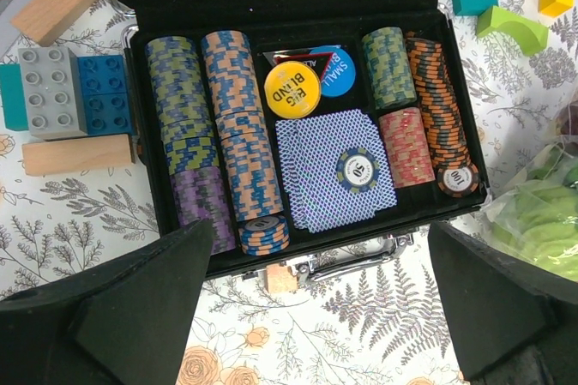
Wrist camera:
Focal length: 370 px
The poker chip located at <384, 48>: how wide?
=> Approx. 3.6 cm.
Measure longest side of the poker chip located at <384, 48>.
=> Approx. 7.1 cm.
